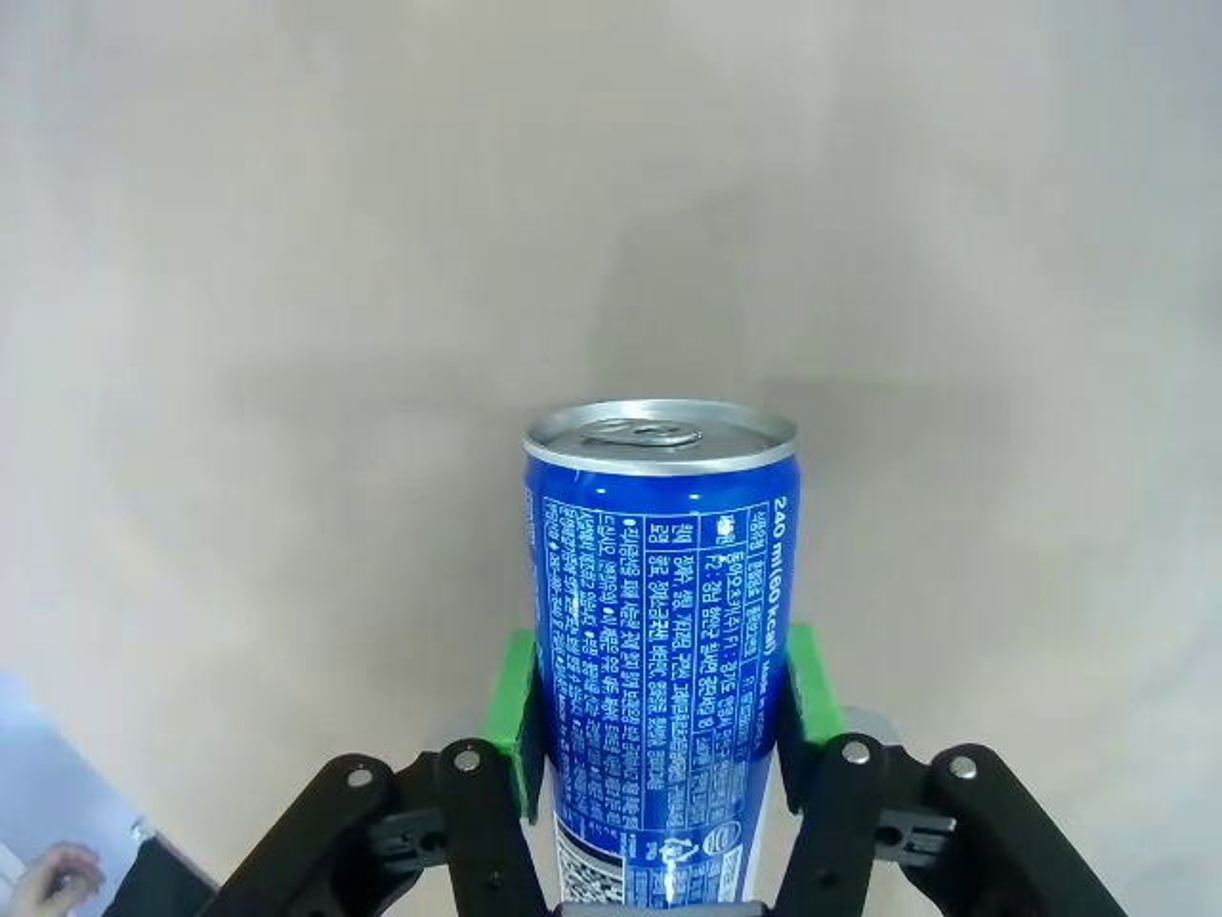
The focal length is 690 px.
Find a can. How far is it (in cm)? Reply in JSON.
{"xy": [659, 501], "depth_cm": 10.4}
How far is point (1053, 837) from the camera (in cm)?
7.2
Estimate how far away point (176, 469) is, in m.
0.203
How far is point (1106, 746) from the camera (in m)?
0.204
